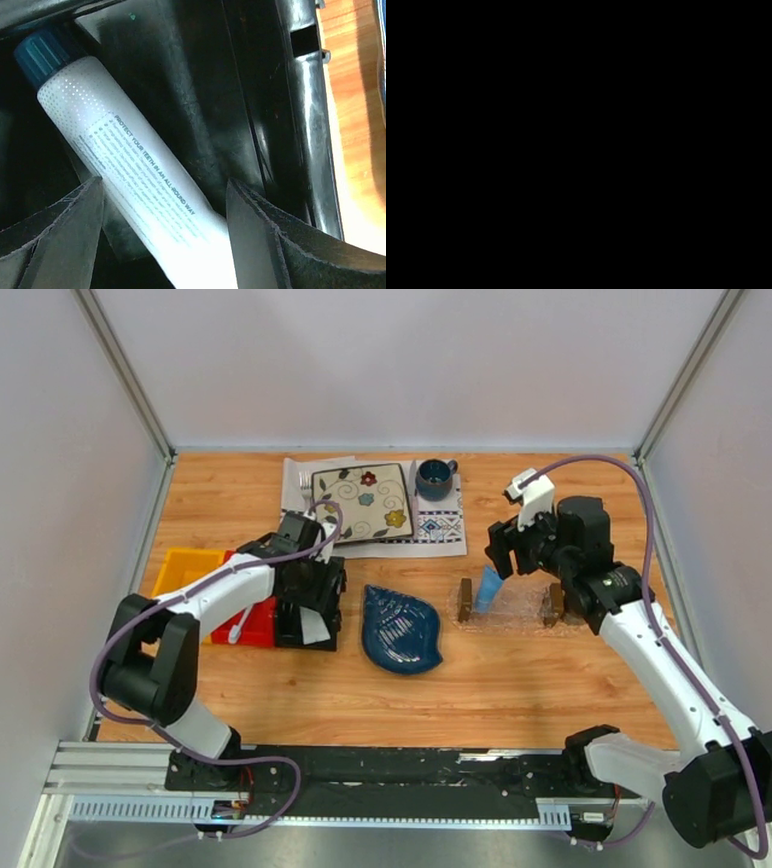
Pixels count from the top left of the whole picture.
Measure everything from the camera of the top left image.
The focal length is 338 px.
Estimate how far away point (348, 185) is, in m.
0.19
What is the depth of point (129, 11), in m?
0.15
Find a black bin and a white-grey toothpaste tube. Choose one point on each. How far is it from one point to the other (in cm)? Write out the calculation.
Black bin: pixel (298, 116), depth ≈ 9.7 cm
White-grey toothpaste tube: pixel (131, 167), depth ≈ 14.0 cm
Offset in the image plane ≈ 5.6 cm
Depth offset = 14.0 - 9.7 = 4.3 cm
Distance = sqrt(offset in the image plane^2 + depth offset^2) = sqrt(5.6^2 + 4.3^2) = 7.1 cm
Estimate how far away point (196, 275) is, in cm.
14.5
